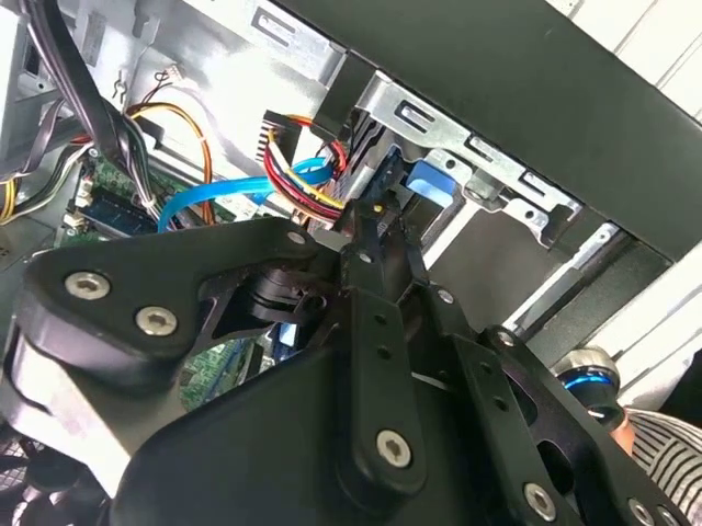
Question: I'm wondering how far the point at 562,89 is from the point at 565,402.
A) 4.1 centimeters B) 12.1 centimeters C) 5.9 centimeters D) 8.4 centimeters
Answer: D) 8.4 centimeters

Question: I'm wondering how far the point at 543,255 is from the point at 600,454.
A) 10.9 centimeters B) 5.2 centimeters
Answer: A) 10.9 centimeters

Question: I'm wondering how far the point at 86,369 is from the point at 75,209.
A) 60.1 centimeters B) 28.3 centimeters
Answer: B) 28.3 centimeters

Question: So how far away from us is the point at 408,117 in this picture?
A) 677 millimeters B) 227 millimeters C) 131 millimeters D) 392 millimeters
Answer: C) 131 millimeters

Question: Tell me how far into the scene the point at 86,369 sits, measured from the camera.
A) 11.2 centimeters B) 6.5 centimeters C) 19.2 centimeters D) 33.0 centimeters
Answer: B) 6.5 centimeters

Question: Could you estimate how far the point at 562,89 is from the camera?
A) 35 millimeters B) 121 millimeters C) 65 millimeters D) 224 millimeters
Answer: B) 121 millimeters

